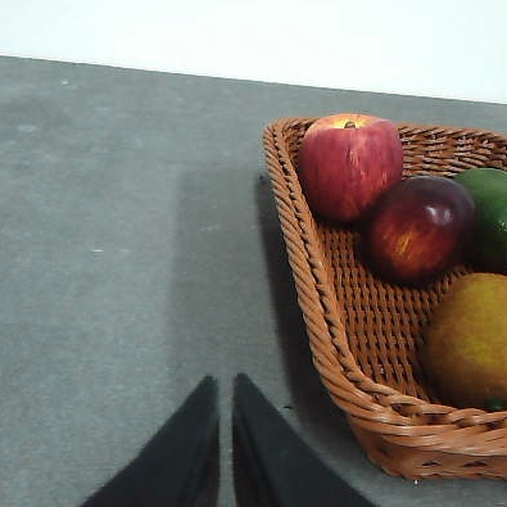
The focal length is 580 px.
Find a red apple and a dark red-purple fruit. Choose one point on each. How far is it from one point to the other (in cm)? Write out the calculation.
Red apple: pixel (351, 164), depth ~ 36.5 cm
Dark red-purple fruit: pixel (417, 227), depth ~ 32.4 cm
Difference across the image ~ 5.0 cm
Depth difference = 36.5 - 32.4 = 4.1 cm
Total distance = sqrt(difference across the image**2 + depth difference**2) = sqrt(5.0**2 + 4.1**2) = 6.5 cm
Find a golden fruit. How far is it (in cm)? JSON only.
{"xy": [497, 338], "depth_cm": 25.1}
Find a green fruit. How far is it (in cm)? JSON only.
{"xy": [502, 214], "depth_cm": 34.6}
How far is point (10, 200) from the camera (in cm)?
41.2
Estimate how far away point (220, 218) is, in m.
0.420
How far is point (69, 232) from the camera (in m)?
0.384
